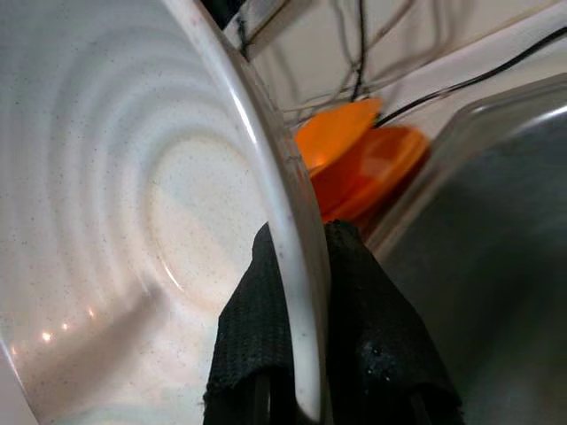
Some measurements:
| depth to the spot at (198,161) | 127 millimeters |
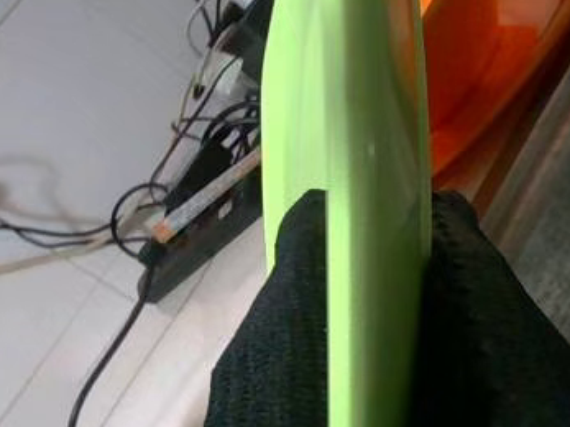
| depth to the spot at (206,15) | 838 millimeters |
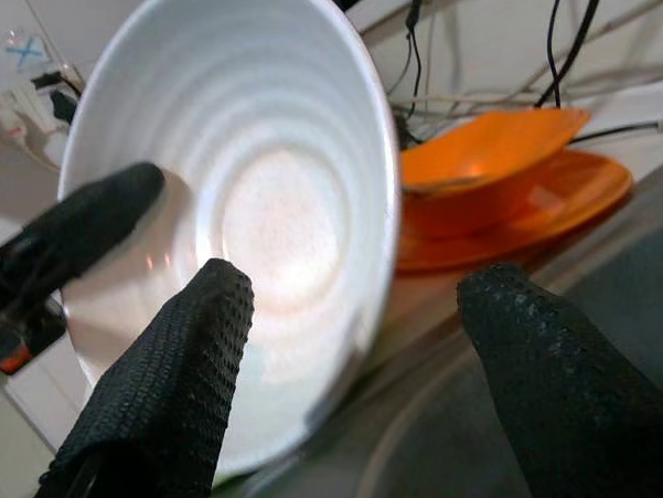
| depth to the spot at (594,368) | 65 millimeters |
